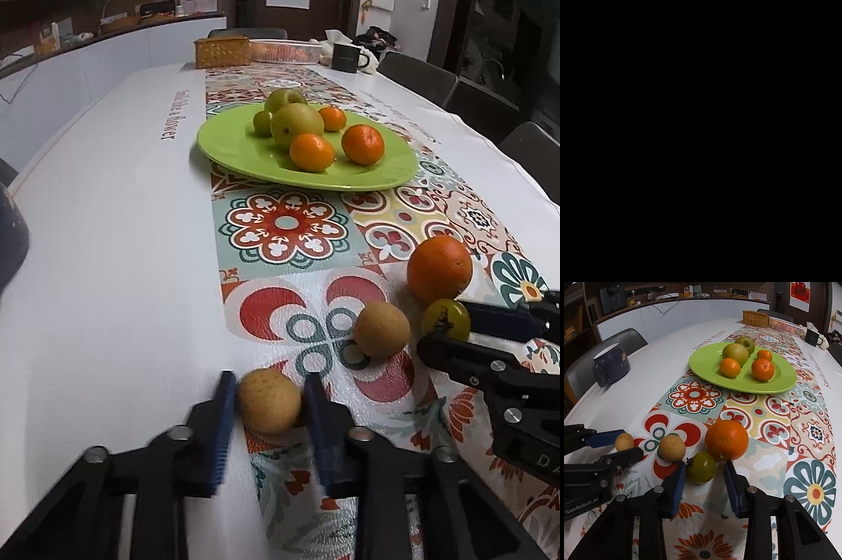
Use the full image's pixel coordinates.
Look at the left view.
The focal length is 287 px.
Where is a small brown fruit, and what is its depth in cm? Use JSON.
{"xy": [269, 406], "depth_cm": 10.2}
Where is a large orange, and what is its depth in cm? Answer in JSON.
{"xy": [439, 270], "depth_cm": 13.1}
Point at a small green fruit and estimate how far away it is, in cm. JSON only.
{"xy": [446, 318], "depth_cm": 12.2}
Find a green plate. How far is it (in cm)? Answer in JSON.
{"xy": [236, 147], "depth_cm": 23.6}
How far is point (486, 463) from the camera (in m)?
0.103
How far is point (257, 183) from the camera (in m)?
0.219
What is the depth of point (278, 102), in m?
0.246
